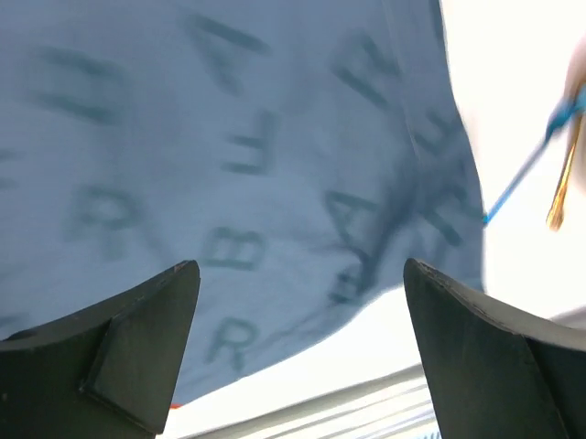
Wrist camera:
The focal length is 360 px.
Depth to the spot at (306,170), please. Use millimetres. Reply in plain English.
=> From the lens, the spot at (306,170) is about 316 millimetres away.
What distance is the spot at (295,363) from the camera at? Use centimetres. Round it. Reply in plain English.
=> The distance between the lens and the spot at (295,363) is 40 centimetres.
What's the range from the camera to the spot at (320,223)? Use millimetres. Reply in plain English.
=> Along the camera's viewing axis, the spot at (320,223) is 340 millimetres out.
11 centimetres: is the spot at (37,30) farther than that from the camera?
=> Yes.
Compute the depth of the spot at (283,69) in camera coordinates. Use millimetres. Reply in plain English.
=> The distance between the lens and the spot at (283,69) is 279 millimetres.
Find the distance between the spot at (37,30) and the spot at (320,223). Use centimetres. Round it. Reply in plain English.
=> The distance separating the spot at (37,30) and the spot at (320,223) is roughly 26 centimetres.
